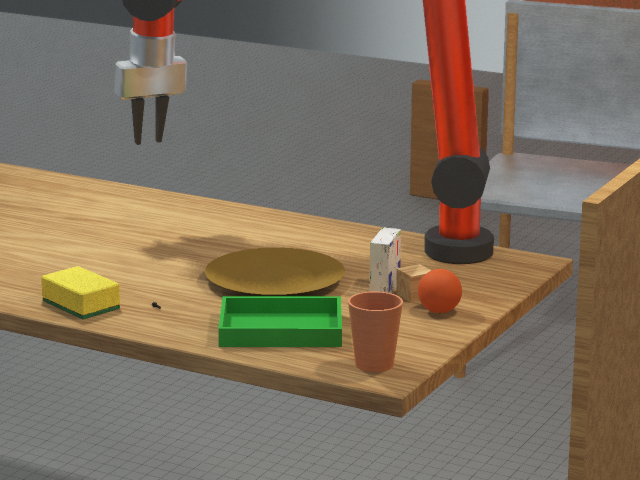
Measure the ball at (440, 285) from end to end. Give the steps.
Real size ≈ 6.4 cm
Opposite edges: (440, 269), (440, 312)
Size in pixels = 312 - 269 = 43 px
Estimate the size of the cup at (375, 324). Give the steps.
Real size ≈ 11.3 cm
Opposite edges: (375, 292), (375, 371)
Size in pixels = 371 - 292 = 79 px
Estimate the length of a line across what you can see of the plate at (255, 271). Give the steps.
Real size ≈ 21.9 cm
Opposite edges: (205, 271), (344, 271)
Size in pixels = 344 - 205 = 139 px
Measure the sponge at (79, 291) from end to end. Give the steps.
Real size ≈ 12.9 cm
Opposite edges: (42, 276), (118, 308)
Size in pixels = sqrt((118 - 42)^2 + (308 - 276)^2) = 82 px
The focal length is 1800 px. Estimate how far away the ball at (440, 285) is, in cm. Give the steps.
Depth = focal length * real size / size in pixels = 1800 * 6.4 / 43 = 267.9 cm
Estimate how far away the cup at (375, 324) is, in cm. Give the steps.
Depth = focal length * real size / size in pixels = 1800 * 11.3 / 79 = 257.5 cm
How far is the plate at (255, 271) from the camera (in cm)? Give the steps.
Depth = focal length * real size / size in pixels = 1800 * 21.9 / 139 = 283.6 cm
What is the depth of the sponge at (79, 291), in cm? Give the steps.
Depth = focal length * real size / size in pixels = 1800 * 12.9 / 82 = 283.2 cm
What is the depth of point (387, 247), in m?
2.736
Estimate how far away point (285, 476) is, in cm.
385.0
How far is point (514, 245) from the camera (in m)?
5.304
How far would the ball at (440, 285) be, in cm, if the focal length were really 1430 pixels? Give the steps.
Depth = focal length * real size / size in pixels = 1430 * 6.4 / 43 = 212.8 cm
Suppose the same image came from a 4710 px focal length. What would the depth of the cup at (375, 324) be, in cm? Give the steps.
Depth = focal length * real size / size in pixels = 4710 * 11.3 / 79 = 673.7 cm
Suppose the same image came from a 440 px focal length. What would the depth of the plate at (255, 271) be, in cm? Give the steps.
Depth = focal length * real size / size in pixels = 440 * 21.9 / 139 = 69.3 cm
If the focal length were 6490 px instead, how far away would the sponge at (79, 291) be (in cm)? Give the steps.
Depth = focal length * real size / size in pixels = 6490 * 12.9 / 82 = 1021.0 cm
